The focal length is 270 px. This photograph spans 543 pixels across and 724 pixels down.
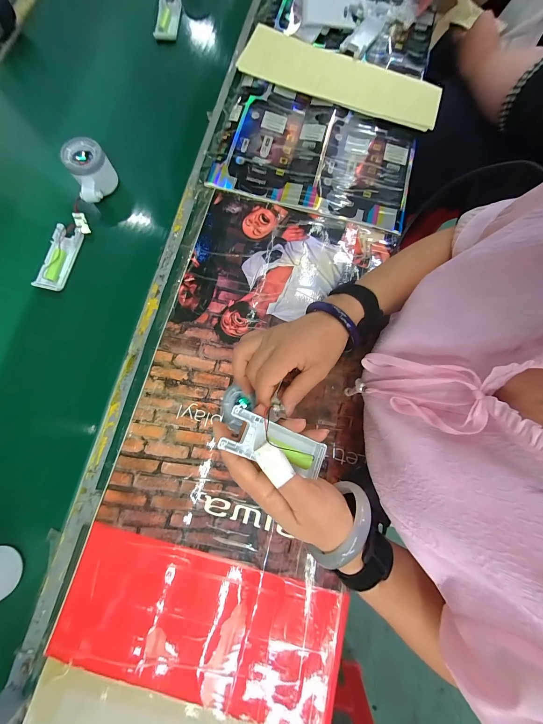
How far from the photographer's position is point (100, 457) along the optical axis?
1.145 ft

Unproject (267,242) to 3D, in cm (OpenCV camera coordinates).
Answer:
(-0.7, -18.6, 41.5)

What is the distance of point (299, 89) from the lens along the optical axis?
465 millimetres

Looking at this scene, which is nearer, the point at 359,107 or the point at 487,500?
the point at 487,500

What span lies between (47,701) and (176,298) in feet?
1.560

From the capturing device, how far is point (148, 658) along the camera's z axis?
0.979 feet

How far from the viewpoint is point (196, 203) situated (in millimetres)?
426

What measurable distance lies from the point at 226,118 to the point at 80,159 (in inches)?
9.62

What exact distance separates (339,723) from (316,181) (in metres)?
1.354

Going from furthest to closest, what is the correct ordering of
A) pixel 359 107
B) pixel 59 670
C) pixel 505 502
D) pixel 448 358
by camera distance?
pixel 359 107, pixel 59 670, pixel 448 358, pixel 505 502

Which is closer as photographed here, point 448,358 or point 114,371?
point 448,358

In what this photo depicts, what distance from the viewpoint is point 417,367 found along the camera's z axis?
24.9 centimetres

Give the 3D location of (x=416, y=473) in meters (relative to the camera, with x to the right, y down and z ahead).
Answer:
(0.113, 0.087, 0.209)

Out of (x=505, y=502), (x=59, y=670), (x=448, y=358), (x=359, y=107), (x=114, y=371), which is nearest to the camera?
(x=505, y=502)

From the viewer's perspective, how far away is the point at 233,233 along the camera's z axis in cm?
41.5

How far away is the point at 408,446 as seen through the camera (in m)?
0.230

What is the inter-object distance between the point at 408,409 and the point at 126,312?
1.067 meters

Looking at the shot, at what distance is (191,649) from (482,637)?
0.301m

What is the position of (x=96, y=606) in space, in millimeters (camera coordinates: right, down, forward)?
(-200, 280, 306)

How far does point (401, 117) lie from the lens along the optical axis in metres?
0.450

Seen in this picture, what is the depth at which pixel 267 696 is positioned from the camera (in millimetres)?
299

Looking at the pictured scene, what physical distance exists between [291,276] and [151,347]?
229mm
